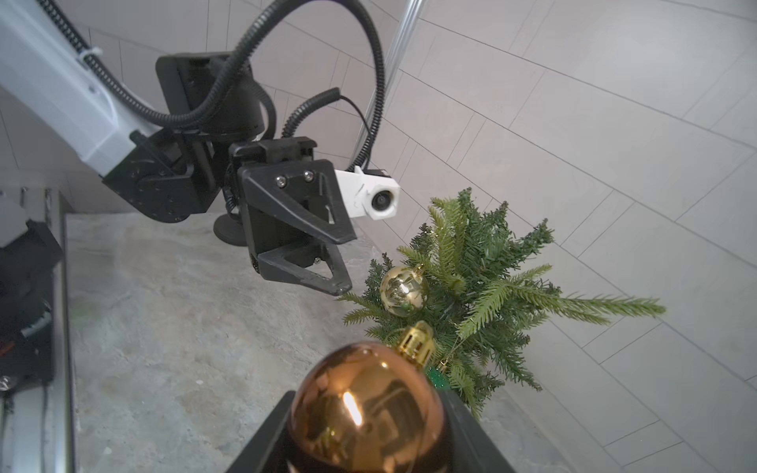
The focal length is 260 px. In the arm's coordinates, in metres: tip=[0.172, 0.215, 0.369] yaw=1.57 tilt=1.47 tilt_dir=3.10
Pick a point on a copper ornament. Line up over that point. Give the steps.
Copper ornament: pixel (365, 409)
Going straight down, the gripper lands at: (368, 402)
Offset right in the picture ≈ -0.009 m
Offset up in the picture ≈ -0.015 m
Picture right, in the arm's axes = (cos(yaw), sin(yaw)) = (cos(1.57), sin(1.57)) = (0.001, 1.000)
Picture up, in the arm's axes = (-sin(yaw), cos(yaw)) = (-1.000, 0.001)
Move = offset right * picture right + offset up * picture up = -0.009 * (0.001, 1.000) + (-0.015) * (-1.000, 0.001) = (0.015, -0.009) m
New position = tip + move = (0.172, 0.215) + (0.015, -0.009) = (0.187, 0.206) m
Distance to move = sqrt(0.015^2 + (-0.009)^2) = 0.017 m
Already lined up (within 0.02 m)? 0.017 < 0.02, so yes
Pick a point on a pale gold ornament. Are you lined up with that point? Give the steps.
Pale gold ornament: pixel (404, 291)
Going straight down, the gripper lands at: (368, 402)
Offset right in the picture ≈ 0.074 m
Offset up in the picture ≈ 0.173 m
Picture right, in the arm's axes = (cos(yaw), sin(yaw)) = (cos(1.57), sin(1.57)) = (0.001, 1.000)
Picture up, in the arm's axes = (-sin(yaw), cos(yaw)) = (-1.000, 0.001)
Move = offset right * picture right + offset up * picture up = 0.074 * (0.001, 1.000) + 0.173 * (-1.000, 0.001) = (-0.173, 0.074) m
New position = tip + move = (0.172, 0.215) + (-0.173, 0.074) = (-0.001, 0.289) m
Distance to move = sqrt((-0.173)^2 + 0.074^2) = 0.188 m
Lined up (within 0.02 m)? 0.188 >= 0.02, so no
